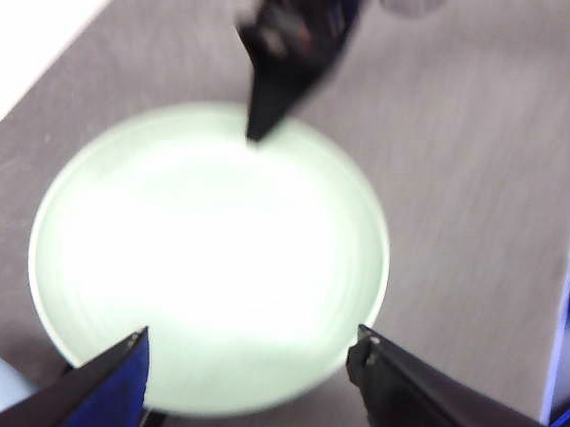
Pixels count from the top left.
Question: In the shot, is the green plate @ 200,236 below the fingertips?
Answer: no

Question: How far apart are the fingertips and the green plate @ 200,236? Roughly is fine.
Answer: approx. 8 in

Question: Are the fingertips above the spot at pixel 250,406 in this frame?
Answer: yes

